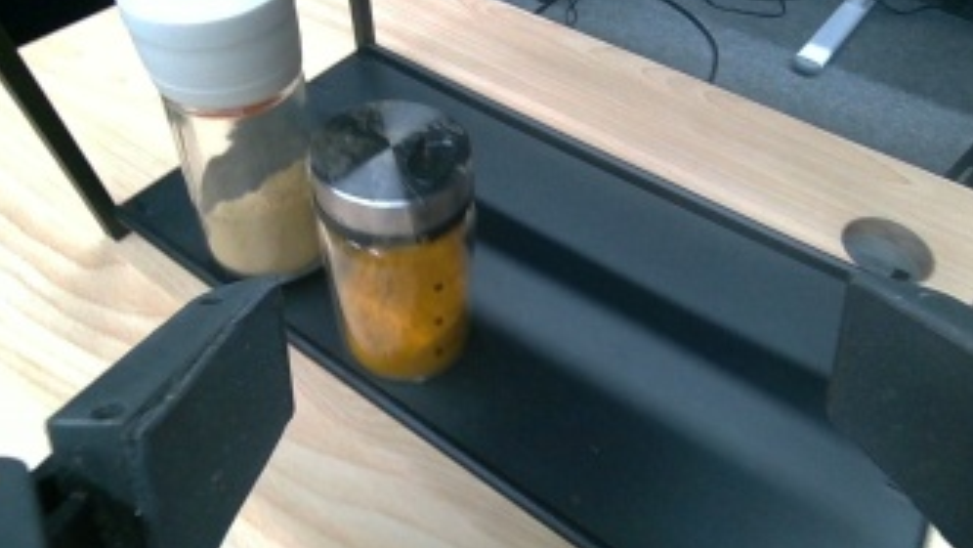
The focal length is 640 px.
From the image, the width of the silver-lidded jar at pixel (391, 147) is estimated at 5 centimeters.
